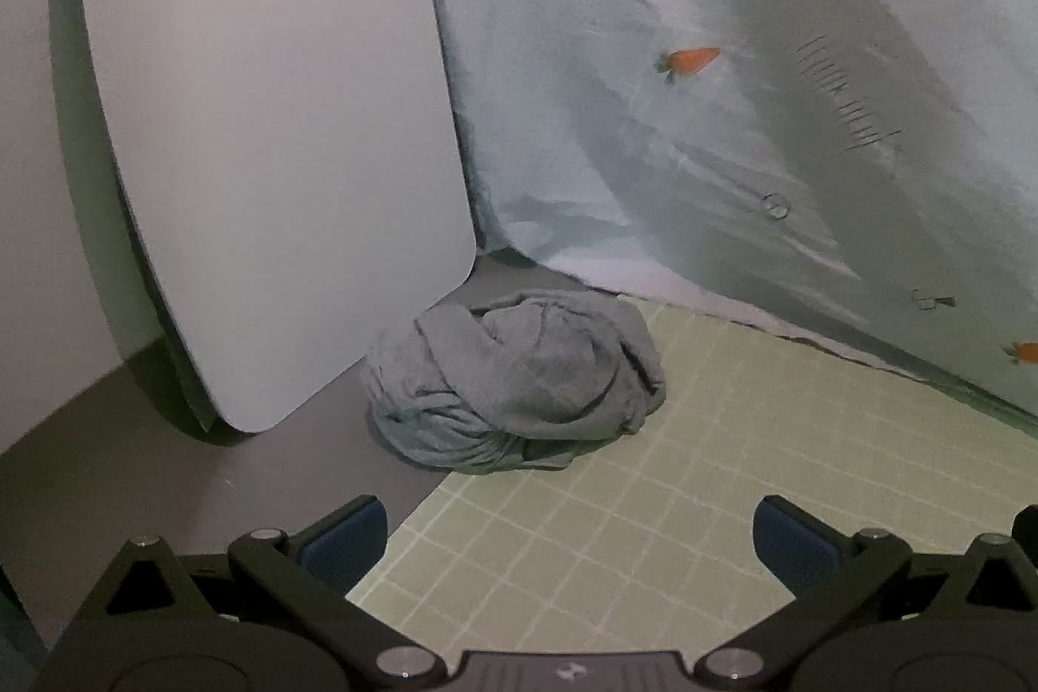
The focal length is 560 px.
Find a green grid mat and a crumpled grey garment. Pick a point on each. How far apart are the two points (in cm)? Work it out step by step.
Green grid mat: at (719, 483), depth ≈ 43.4 cm
Crumpled grey garment: at (514, 379), depth ≈ 43.5 cm
Difference in the image plane ≈ 18.4 cm
Depth difference = 43.5 - 43.4 = 0.1 cm
Total distance = √(difference in the image plane² + depth difference²) = √(18.4² + 0.1²) = 18.4 cm
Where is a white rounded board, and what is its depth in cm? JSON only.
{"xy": [265, 125], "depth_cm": 39.6}
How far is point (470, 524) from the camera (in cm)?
39.7
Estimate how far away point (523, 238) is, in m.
0.687
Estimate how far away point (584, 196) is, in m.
0.641
